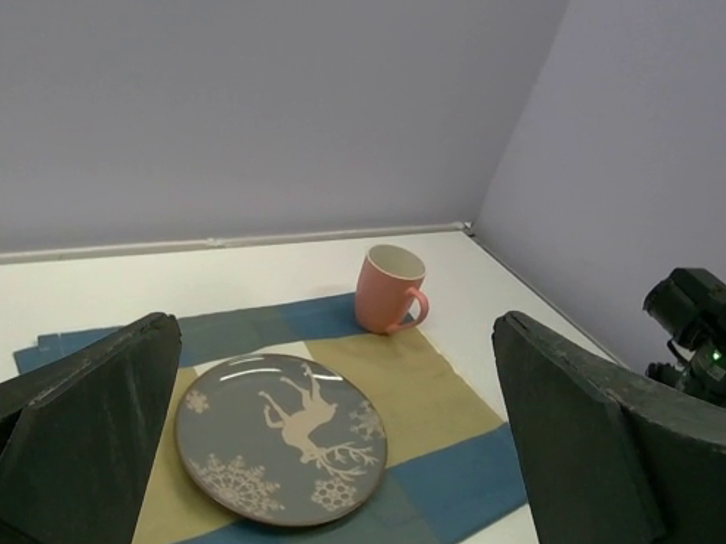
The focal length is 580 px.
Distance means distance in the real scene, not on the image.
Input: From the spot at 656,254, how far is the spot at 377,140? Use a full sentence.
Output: The straight-line distance between the spot at 656,254 and the spot at 377,140 is 46.9 cm.
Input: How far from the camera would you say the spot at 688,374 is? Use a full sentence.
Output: The range from the camera to the spot at 688,374 is 57.9 cm.
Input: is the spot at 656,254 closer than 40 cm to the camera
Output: nope
